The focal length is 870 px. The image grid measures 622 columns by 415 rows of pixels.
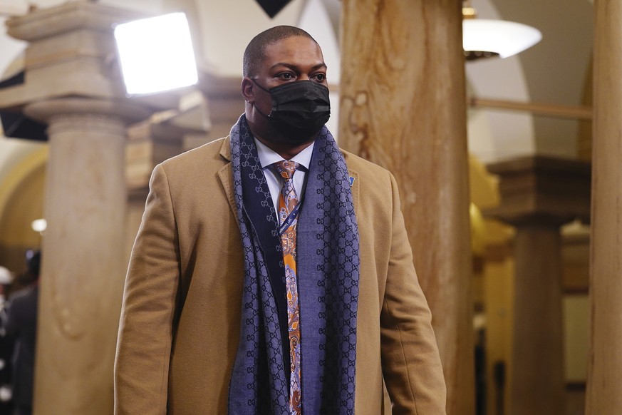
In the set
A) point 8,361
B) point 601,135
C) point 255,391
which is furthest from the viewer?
point 8,361

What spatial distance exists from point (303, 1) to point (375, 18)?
5.45 meters

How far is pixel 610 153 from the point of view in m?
3.04

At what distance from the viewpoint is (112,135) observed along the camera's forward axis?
6172 mm

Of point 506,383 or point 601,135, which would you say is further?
point 506,383

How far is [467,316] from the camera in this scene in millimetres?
3545

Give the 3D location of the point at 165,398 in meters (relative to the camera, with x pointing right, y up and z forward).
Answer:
(-0.40, -0.52, 2.38)

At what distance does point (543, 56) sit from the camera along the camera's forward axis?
874 centimetres

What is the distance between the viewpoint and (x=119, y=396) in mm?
2338

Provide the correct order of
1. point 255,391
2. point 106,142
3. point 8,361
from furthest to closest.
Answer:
point 8,361, point 106,142, point 255,391

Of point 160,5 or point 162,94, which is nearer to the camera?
point 162,94

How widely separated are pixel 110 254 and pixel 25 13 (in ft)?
6.17

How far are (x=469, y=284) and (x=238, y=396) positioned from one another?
1.60m

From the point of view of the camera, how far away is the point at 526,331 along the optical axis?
9.20 metres

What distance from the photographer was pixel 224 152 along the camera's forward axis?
8.18 ft

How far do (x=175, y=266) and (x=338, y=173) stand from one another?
1.70ft

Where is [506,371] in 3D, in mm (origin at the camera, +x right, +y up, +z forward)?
(3230, -2705, 14414)

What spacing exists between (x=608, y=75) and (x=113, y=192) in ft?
12.7

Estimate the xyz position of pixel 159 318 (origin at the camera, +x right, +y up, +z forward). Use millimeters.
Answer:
(-414, -303, 2379)

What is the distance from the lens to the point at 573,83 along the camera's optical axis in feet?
29.5

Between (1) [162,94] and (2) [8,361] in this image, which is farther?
(2) [8,361]

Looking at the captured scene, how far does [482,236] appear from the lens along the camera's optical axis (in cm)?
1631

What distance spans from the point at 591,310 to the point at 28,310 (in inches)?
191
